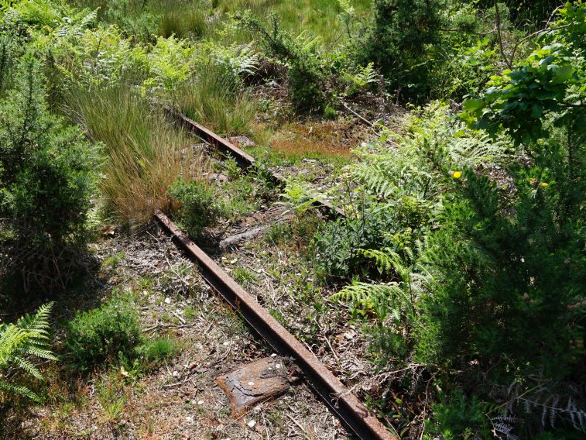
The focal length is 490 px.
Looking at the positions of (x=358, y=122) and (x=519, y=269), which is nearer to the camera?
(x=519, y=269)

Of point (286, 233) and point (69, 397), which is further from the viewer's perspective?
point (286, 233)

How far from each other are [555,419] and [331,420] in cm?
127

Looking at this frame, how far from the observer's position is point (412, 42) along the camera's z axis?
25.8 ft

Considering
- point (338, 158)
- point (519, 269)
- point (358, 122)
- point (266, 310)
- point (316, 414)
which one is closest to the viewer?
point (519, 269)

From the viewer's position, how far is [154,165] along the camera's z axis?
5366 millimetres

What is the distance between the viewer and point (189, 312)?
411 centimetres

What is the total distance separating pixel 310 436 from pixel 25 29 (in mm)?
8026

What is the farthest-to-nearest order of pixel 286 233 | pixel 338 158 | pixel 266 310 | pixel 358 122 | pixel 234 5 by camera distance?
pixel 234 5 → pixel 358 122 → pixel 338 158 → pixel 286 233 → pixel 266 310

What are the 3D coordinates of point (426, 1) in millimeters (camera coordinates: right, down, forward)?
(1962, -3233, 7790)

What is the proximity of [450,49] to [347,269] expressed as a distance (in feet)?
16.9

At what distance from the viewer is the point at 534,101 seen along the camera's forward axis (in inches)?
113

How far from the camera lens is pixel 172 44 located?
808 cm

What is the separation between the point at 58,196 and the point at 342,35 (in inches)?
256

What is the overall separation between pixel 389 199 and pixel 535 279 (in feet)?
6.68

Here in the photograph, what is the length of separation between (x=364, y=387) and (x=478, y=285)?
3.23 ft

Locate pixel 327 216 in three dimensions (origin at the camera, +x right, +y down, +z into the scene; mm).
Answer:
(328, -24, 4863)

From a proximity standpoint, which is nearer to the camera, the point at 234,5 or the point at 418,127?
the point at 418,127

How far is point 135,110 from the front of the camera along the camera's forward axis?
20.0 feet

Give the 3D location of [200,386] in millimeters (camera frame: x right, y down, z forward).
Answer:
(-678, 1226, 3480)

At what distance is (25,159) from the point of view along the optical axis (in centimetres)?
398

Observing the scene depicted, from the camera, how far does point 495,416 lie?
8.79 feet

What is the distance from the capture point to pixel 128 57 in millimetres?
7373
